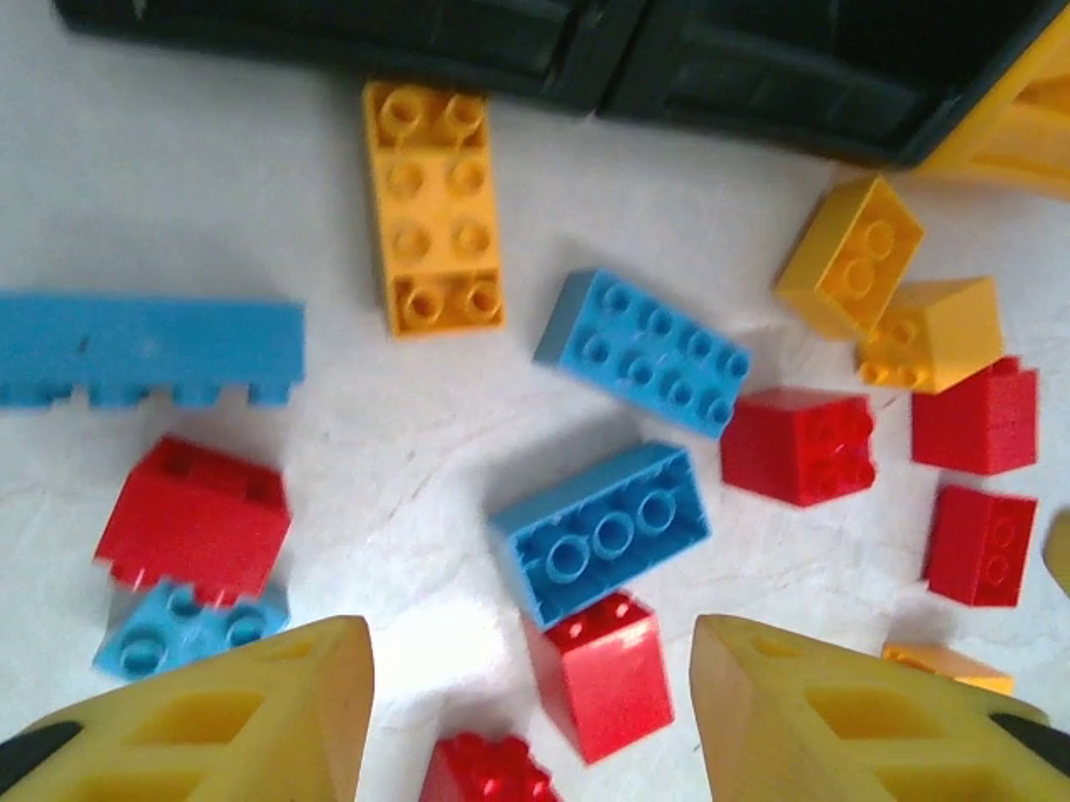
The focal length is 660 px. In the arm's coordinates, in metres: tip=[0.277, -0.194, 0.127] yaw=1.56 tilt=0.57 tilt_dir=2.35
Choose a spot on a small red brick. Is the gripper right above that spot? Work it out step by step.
Small red brick: at (599, 669)
Where the gripper would land: (374, 505)
Error right in the picture ≈ 0.058 m
Error up in the picture ≈ -0.047 m
Picture right, in the arm's axes = (cos(yaw), sin(yaw)) = (cos(1.56), sin(1.56)) = (0.011, 1.000)
Picture up, in the arm's axes = (-sin(yaw), cos(yaw)) = (-1.000, 0.011)
Move = error right × picture right + error up × picture up = 0.058 × (0.011, 1.000) + (-0.047) × (-1.000, 0.011) = (0.048, 0.057) m
New position = tip + move = (0.277, -0.194) + (0.048, 0.057) = (0.325, -0.137) m
Length of the move = √(0.048² + 0.057²) = 0.075 m
Lined up (within 0.02 m)? 0.075 ≥ 0.02, so no
